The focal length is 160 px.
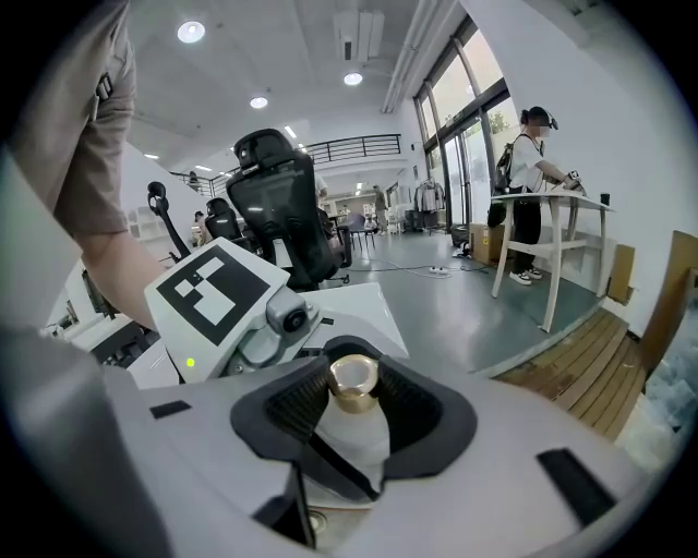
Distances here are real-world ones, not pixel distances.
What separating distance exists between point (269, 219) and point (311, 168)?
0.33m

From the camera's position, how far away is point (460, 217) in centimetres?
325.0

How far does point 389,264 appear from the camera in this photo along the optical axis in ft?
7.23

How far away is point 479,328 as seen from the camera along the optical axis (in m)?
0.82

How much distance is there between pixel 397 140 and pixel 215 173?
7104 millimetres

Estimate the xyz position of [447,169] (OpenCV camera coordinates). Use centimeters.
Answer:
(225.4, -261.8, 322.8)

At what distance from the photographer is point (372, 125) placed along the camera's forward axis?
4296 mm

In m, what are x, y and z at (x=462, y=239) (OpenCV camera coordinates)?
(1.756, -0.632, 2.342)

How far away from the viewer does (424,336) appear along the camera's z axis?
2.900 feet

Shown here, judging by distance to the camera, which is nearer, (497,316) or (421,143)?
(497,316)

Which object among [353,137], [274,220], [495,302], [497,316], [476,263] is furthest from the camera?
[353,137]

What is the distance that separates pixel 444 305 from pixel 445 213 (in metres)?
3.72

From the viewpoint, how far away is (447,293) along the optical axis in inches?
49.30

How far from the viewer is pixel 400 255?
253.4cm

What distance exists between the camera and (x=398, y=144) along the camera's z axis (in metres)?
4.47

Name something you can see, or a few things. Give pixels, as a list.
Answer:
- gold cap (354, 381)
- bottle (352, 435)

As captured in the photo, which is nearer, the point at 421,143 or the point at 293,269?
the point at 293,269

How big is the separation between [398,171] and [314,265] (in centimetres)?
572.1
